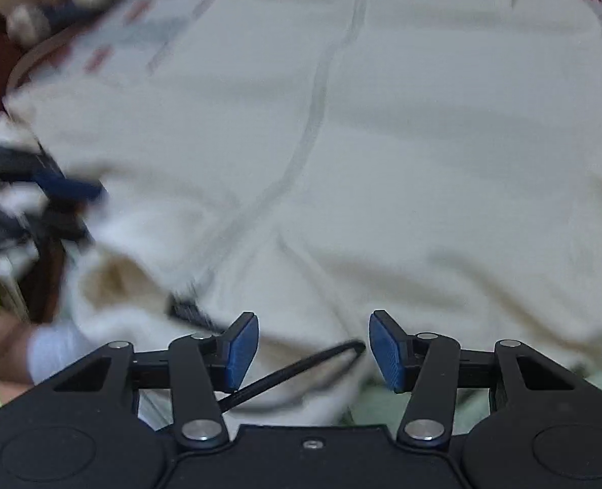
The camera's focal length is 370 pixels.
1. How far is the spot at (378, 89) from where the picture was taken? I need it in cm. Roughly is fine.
30 cm
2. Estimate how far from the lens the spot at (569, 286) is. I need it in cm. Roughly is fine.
19 cm
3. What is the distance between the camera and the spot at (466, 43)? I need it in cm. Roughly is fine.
29 cm
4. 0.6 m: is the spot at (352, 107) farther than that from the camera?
no
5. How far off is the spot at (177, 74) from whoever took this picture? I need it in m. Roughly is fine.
0.42 m
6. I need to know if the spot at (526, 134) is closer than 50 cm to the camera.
yes
